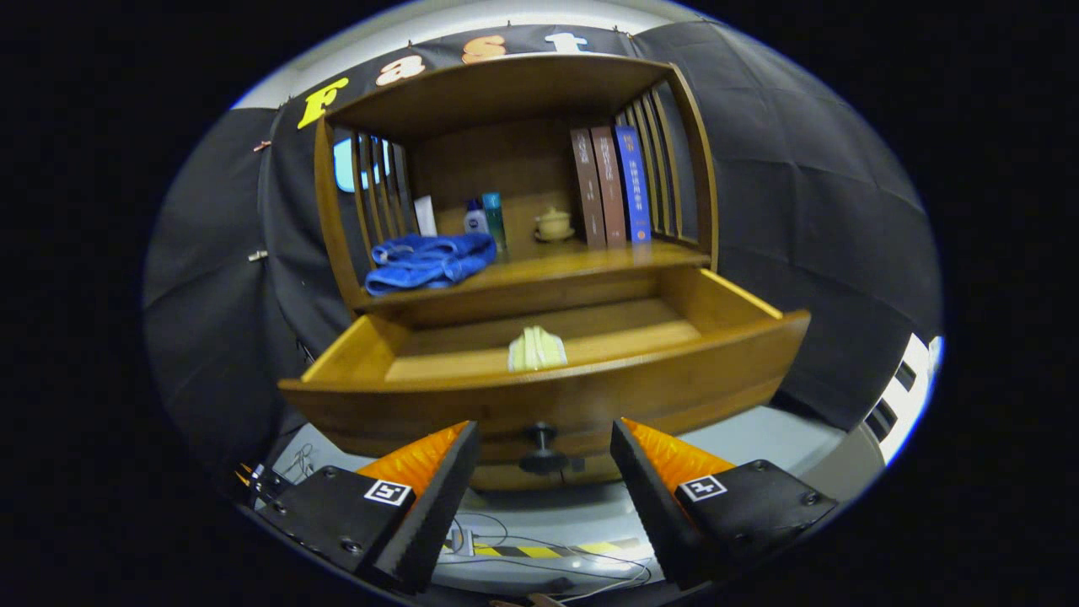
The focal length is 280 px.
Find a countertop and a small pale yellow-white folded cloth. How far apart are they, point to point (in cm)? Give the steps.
Countertop: pixel (582, 266), depth ≈ 35.9 cm
Small pale yellow-white folded cloth: pixel (535, 348), depth ≈ 34.9 cm
Gap in the image plane ≈ 13.7 cm
Depth gap = 35.9 − 34.9 = 1.0 cm
Distance = √(gap in the image plane² + depth gap²) = √(13.7² + 1.0²) = 13.7 cm
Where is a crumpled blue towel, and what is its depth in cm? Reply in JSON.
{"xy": [431, 259], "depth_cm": 38.2}
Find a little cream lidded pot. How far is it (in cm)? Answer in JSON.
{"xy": [555, 224], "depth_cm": 54.6}
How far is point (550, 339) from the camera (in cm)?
37.6
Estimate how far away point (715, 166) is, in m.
0.702
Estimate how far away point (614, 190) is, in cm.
45.8
